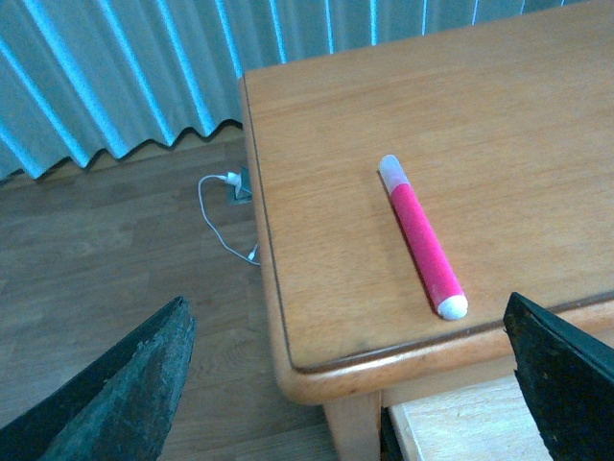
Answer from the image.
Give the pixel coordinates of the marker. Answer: column 421, row 240
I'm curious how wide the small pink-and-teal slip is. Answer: small pink-and-teal slip not visible
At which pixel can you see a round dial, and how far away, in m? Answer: can't see any round dial
